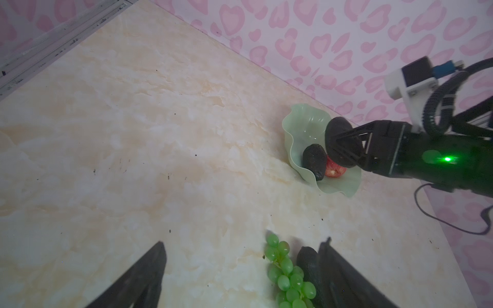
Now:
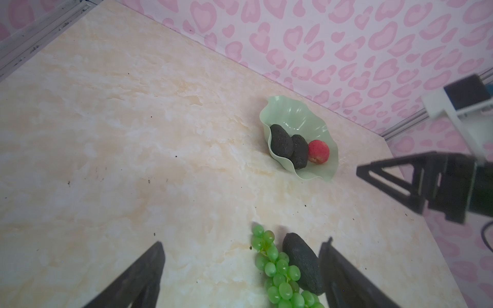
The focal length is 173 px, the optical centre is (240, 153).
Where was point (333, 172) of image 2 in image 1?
[355, 188]
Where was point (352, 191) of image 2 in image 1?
[372, 210]
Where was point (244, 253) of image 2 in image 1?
[257, 262]
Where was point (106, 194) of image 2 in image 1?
[128, 186]
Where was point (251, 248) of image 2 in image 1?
[264, 257]
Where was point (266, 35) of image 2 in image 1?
[293, 41]
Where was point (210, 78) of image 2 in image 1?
[233, 80]
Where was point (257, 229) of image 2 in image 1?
[271, 239]
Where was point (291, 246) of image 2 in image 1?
[306, 261]
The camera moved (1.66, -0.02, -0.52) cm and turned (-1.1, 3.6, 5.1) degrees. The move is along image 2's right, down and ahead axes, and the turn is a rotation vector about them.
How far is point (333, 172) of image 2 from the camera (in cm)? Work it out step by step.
Same point in image 1: (355, 188)
Lens distortion: small
Without the rotation = (355, 188) rotated by (1.1, -3.6, -5.1) degrees = (342, 174)
Shift in x = 342 - 333 = 9 px, too small to triangulate
Estimated depth ≈ 38.5 cm
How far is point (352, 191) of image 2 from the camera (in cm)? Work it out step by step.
Same point in image 1: (372, 210)
Lens distortion: small
Without the rotation = (372, 210) rotated by (1.1, -3.6, -5.1) degrees = (359, 193)
Shift in x = 359 - 352 = 7 px, too small to triangulate
Estimated depth ≈ 49.5 cm
